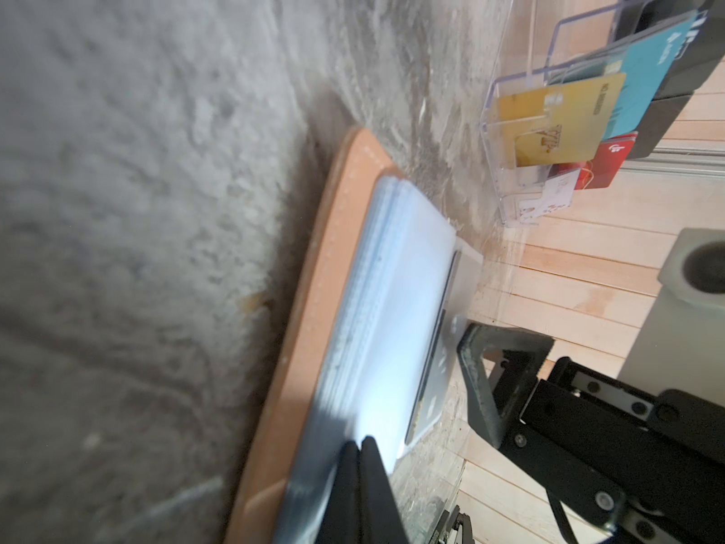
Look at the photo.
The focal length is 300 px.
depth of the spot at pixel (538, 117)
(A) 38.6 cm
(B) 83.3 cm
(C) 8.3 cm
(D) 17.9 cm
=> (D)
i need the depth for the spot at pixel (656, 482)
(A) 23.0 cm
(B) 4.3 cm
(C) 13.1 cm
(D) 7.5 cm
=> (C)
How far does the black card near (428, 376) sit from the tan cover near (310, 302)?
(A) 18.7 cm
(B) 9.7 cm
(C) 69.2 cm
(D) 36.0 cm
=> (B)
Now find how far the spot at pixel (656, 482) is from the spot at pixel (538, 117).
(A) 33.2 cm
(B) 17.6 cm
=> (B)
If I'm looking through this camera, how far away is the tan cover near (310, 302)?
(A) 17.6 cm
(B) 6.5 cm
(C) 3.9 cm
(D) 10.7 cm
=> (B)
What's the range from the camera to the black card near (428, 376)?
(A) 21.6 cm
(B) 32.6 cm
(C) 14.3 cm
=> (C)
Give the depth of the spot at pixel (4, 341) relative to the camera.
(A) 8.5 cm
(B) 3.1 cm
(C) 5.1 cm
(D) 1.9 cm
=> (B)
